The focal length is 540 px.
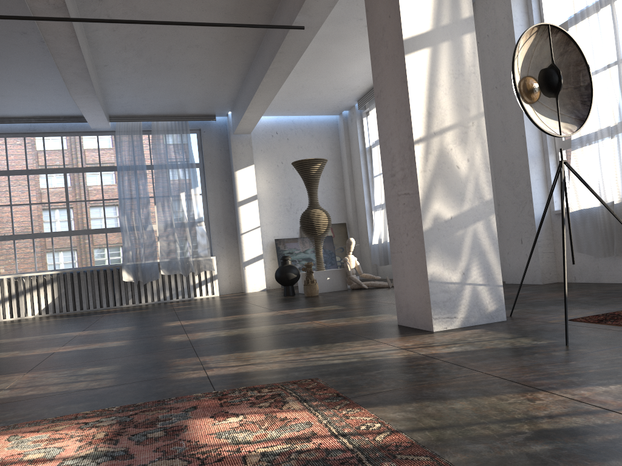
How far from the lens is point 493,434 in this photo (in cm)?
159

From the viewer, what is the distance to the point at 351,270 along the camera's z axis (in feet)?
29.8

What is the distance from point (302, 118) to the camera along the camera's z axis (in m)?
12.8

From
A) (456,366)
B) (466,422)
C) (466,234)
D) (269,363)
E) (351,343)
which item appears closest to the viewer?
(466,422)

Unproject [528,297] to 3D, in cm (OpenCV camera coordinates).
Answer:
(187, 51, 516)

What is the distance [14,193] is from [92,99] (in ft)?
11.5

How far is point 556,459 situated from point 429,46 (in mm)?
3076

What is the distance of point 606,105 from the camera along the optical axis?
563cm

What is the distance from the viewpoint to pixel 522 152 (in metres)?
6.57

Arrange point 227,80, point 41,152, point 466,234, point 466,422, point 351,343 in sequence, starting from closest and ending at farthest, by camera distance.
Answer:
point 466,422
point 351,343
point 466,234
point 227,80
point 41,152

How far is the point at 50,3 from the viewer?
220 inches

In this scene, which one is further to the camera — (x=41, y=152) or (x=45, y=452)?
(x=41, y=152)

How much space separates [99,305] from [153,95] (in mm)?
4331

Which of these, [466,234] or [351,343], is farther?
[466,234]

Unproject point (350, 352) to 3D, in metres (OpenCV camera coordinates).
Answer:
(0.10, 0.64, 3.19)

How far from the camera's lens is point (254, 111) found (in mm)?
10164

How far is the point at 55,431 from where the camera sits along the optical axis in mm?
2017

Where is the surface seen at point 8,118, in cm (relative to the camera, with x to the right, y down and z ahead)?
(-639, -249, 1058)

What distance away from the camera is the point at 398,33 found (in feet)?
12.3

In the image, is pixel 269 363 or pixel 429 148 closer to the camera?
pixel 269 363

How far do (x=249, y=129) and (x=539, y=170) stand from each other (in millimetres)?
6701

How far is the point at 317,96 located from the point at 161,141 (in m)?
3.48

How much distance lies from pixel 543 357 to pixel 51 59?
27.3ft
